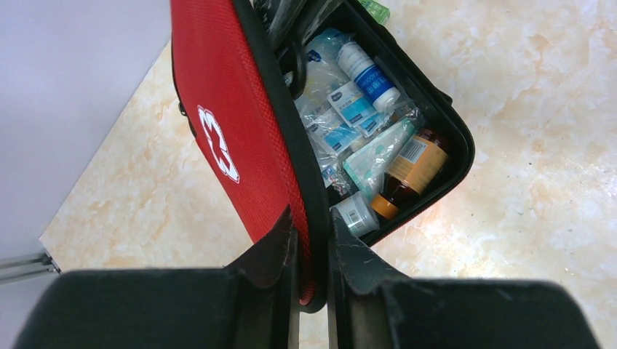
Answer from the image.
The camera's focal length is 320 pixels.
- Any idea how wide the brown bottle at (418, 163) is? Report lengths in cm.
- 4.0 cm
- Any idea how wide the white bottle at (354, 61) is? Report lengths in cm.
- 2.7 cm
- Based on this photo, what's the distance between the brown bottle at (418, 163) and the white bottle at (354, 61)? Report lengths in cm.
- 12.8 cm
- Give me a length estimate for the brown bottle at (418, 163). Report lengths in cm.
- 9.7 cm
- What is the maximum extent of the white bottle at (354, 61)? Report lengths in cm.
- 8.7 cm
